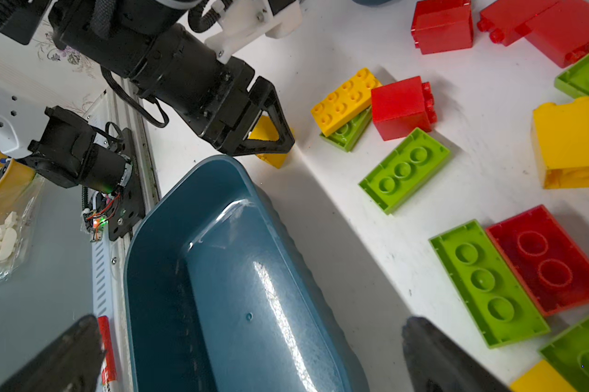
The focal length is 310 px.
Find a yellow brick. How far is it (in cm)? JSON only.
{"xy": [544, 389], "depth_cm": 14.6}
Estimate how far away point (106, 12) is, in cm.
18.3
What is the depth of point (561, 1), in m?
0.223
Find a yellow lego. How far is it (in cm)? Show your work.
Pixel: (578, 146)
Endpoints: (571, 103), (586, 187)
Apparent size = sqrt((586 - 571)^2 + (187 - 103)^2) = 85 px
True size ≈ 4.8 cm
Distance from the camera = focal length * true size / apparent size = 310 * 4.8 / 85 = 17.5 cm
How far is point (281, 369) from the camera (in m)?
0.249
